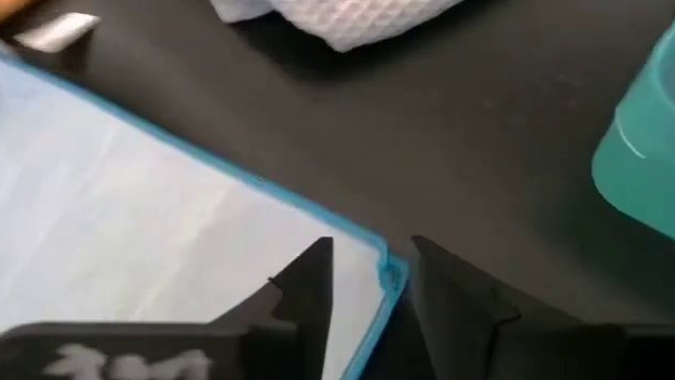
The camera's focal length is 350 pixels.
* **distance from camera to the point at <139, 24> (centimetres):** 27.8
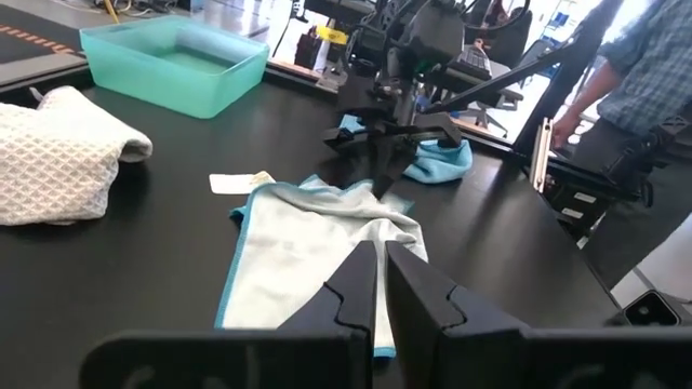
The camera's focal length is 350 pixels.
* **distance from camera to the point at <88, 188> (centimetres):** 28.2
